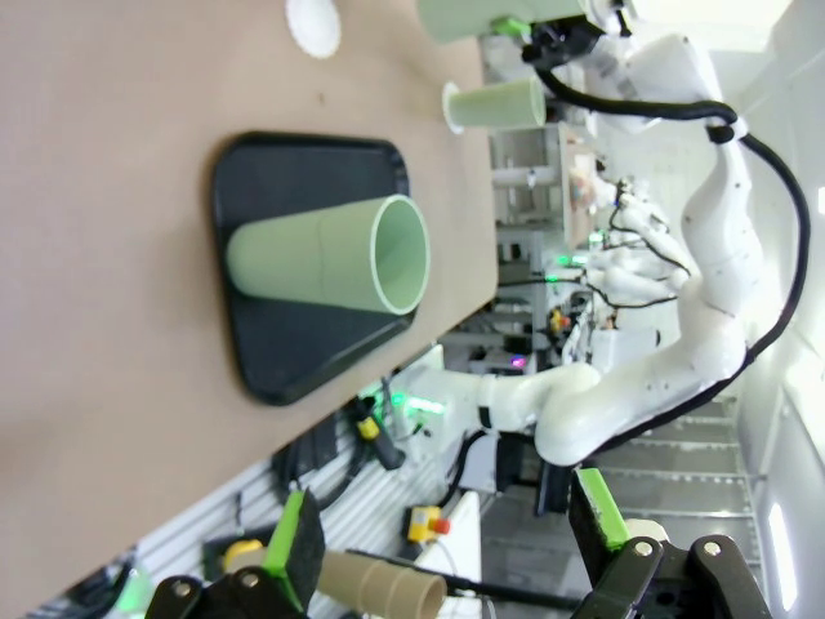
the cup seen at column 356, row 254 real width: 7 centimetres.
